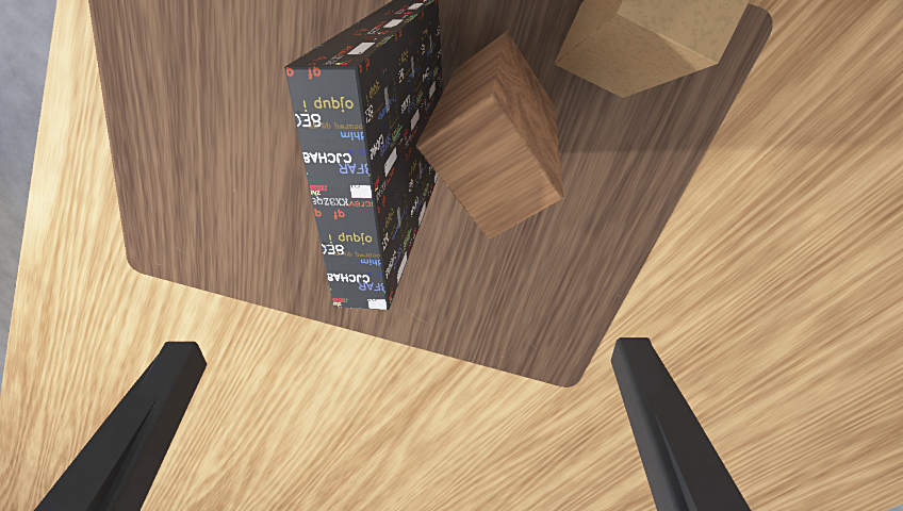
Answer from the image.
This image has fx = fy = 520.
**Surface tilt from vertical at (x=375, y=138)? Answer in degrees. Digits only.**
0

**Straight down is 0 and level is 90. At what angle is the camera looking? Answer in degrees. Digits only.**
34

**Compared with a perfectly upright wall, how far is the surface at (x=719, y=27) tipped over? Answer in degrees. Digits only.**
64

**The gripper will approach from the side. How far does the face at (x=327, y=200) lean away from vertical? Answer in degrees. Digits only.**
90

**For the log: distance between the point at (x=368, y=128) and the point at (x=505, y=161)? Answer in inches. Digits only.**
2.6

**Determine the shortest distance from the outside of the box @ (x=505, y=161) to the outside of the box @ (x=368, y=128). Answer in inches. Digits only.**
0.3

